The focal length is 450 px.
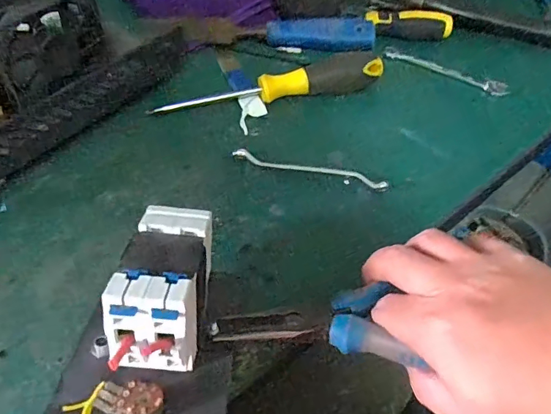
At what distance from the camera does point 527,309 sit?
194 millimetres

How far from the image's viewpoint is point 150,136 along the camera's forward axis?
1.208 feet

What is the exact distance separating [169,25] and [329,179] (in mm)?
218

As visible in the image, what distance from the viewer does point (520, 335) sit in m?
0.186

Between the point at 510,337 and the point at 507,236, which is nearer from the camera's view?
the point at 510,337

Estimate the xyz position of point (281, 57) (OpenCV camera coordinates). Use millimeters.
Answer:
(6, -143, 431)

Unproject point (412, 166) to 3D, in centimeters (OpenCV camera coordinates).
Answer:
(11.2, -3.3, 36.6)

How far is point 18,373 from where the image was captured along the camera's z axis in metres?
0.255

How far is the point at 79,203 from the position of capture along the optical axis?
32.2cm

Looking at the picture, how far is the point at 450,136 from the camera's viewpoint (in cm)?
38.9

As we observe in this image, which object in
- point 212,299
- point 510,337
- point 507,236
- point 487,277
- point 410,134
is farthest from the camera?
point 507,236

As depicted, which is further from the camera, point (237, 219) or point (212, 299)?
point (237, 219)

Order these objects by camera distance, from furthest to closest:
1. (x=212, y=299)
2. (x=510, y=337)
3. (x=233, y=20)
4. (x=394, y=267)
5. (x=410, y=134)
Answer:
(x=233, y=20), (x=410, y=134), (x=212, y=299), (x=394, y=267), (x=510, y=337)

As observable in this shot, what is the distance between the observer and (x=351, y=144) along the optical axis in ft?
1.234

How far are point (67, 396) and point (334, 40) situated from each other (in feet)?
1.211

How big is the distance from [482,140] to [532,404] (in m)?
0.260

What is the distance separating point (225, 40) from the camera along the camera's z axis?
0.432 meters

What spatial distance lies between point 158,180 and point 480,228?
1227 millimetres

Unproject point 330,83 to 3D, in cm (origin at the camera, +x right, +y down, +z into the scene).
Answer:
(5.1, -11.5, 42.1)

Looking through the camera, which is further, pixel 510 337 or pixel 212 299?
pixel 212 299

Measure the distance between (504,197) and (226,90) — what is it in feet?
3.516

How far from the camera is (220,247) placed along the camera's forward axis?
1.021ft

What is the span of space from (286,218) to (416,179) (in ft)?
0.368
